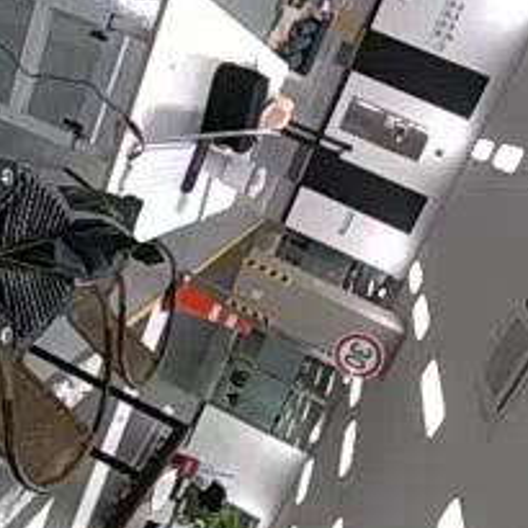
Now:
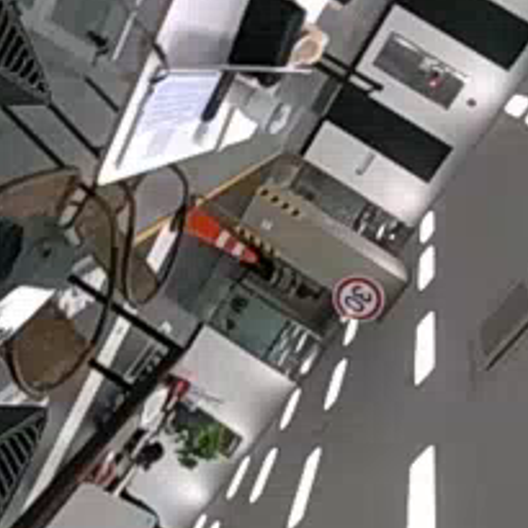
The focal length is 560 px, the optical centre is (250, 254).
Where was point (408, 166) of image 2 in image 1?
[387, 220]
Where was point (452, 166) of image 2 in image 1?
[430, 215]
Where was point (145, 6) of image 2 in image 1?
[117, 89]
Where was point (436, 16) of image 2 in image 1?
[393, 78]
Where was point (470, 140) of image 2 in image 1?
[443, 188]
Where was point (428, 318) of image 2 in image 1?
[431, 367]
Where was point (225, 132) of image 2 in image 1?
[206, 201]
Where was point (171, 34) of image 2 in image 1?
[143, 112]
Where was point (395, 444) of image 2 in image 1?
[417, 503]
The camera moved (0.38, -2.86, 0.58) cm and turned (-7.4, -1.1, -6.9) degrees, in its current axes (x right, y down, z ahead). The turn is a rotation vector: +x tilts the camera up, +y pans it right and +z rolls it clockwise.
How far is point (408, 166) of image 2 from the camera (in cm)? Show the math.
In image 1: (387, 220)
Lens distortion: small
With the camera's turn undone = (387, 220) rotated by (7.4, 1.1, 6.9) degrees = (408, 164)
Disparity in y = 164 - 166 = -2 px, too small to triangulate
Depth ≈ 853.2 cm
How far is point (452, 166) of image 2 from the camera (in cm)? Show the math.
In image 1: (430, 215)
Lens distortion: small
With the camera's turn undone = (430, 215) rotated by (7.4, 1.1, 6.9) degrees = (453, 164)
Disparity in y = 164 - 166 = -2 px, too small to triangulate
Depth ≈ 840.1 cm
